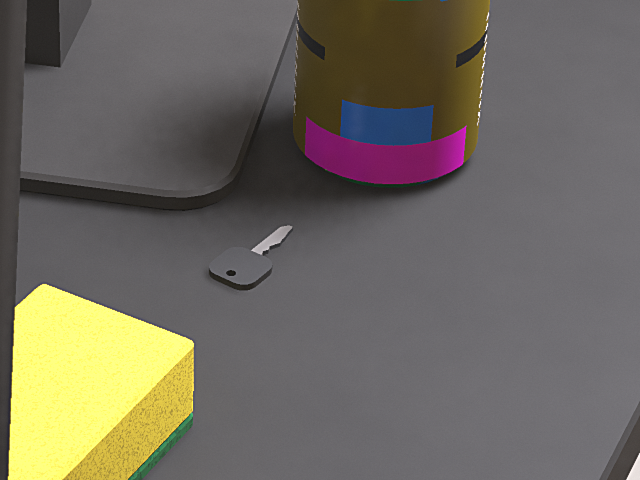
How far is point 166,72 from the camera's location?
3.597 feet

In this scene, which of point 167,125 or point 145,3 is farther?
point 145,3

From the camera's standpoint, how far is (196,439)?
3.001 feet

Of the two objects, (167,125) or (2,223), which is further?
(167,125)

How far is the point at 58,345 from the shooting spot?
2.926 ft

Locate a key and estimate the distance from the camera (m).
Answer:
[247,262], 0.998 m

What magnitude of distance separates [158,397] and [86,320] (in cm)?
4.2

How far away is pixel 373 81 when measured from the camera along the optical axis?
39.86 inches

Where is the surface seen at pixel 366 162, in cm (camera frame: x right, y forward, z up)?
(1.9, 103.6, 3.2)

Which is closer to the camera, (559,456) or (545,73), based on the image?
(559,456)

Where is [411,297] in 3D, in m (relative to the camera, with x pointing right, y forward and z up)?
(0.036, 0.988, -0.023)

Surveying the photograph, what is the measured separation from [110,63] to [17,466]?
303 millimetres

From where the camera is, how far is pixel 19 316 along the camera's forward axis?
90.5 cm

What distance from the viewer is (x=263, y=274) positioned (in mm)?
992

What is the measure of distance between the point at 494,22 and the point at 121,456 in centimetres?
36.8

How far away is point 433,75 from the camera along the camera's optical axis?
1.014 metres

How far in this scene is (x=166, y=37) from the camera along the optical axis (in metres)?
1.120

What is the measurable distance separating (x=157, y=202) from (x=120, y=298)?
60 millimetres
